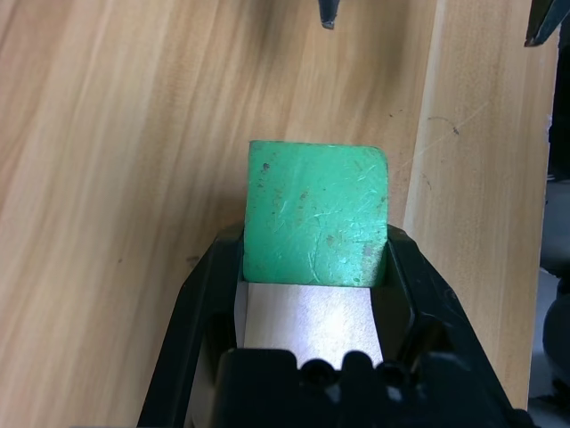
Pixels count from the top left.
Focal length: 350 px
Report the depth value at the green block at (317, 209). (Unit: metres) Just the number.
=> 0.097
Is the green block at (317, 209)'s width bigger than 0.02 meters?
=> Yes.
